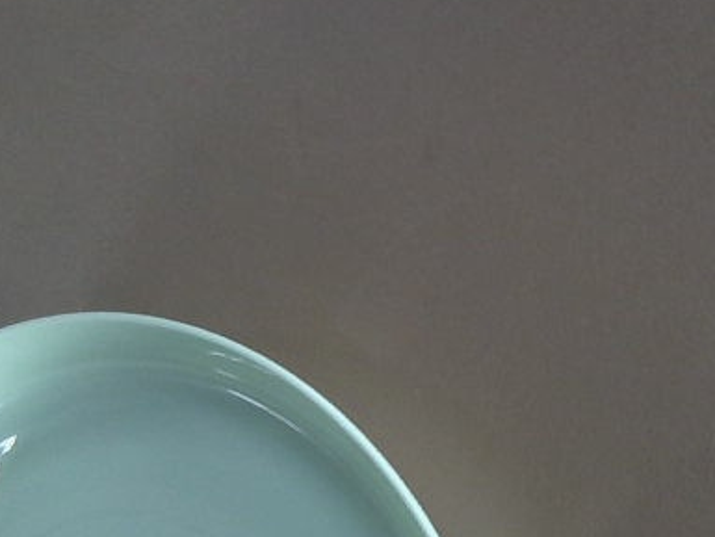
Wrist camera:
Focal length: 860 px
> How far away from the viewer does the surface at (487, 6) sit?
18.7 centimetres
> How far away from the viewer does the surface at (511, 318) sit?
17.2 centimetres
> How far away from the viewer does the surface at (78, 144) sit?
22.5 centimetres
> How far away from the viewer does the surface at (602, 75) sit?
17.4 centimetres
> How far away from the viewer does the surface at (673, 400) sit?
15.7 centimetres
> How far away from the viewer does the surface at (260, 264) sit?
19.8 centimetres
